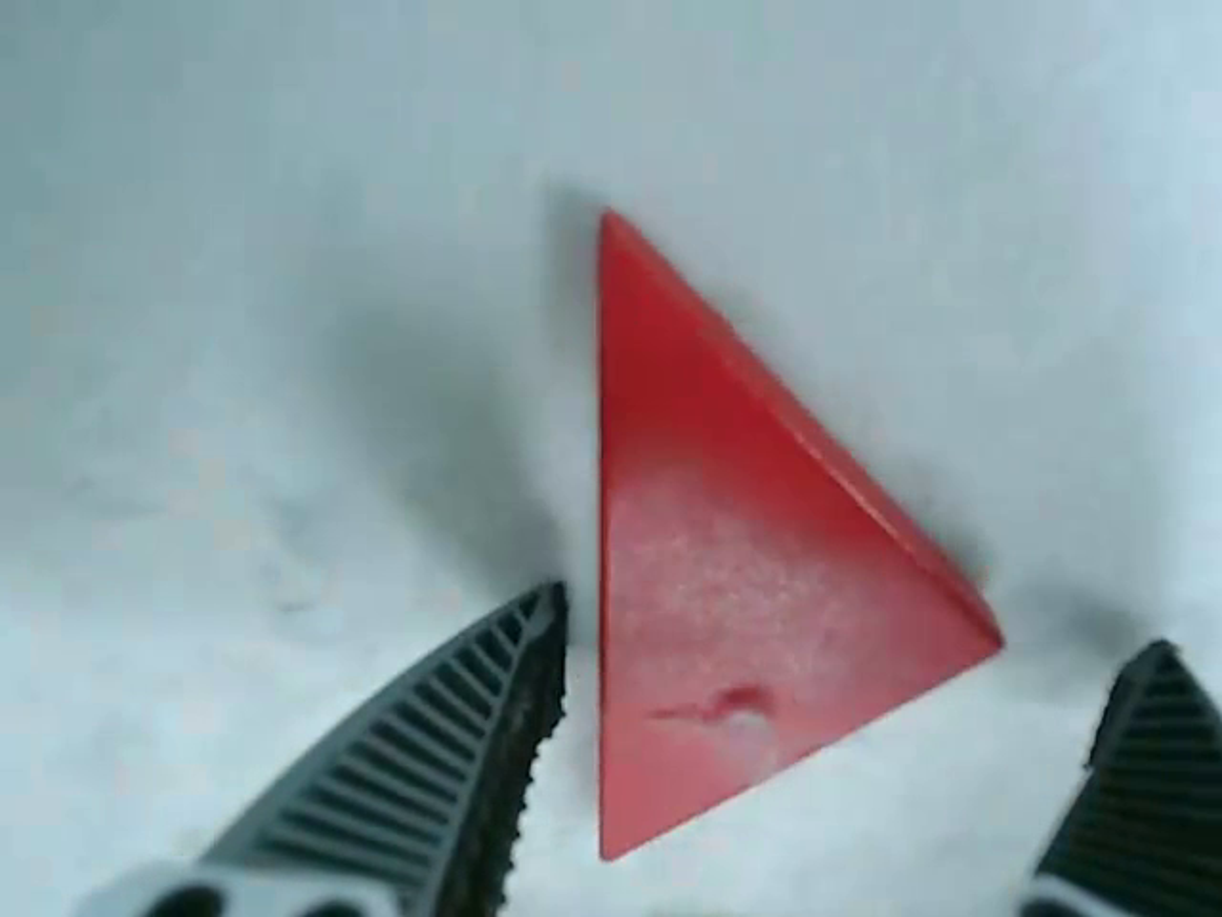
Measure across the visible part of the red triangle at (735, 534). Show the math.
Actual size ~ 3.8 cm
Edge pixels: (601, 535), (925, 534)
Apparent size = sqrt((925 - 601)**2 + (535 - 534)**2) = 324 px
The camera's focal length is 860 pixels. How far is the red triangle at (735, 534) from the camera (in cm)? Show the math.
Distance = focal length * actual size / apparent size = 860 * 3.8 / 324 = 10.1 cm
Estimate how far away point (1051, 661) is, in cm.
11.0
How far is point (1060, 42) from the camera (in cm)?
7.5
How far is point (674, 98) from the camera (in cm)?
8.0
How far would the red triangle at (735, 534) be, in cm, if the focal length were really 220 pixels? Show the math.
Distance = focal length * actual size / apparent size = 220 * 3.8 / 324 = 2.6 cm
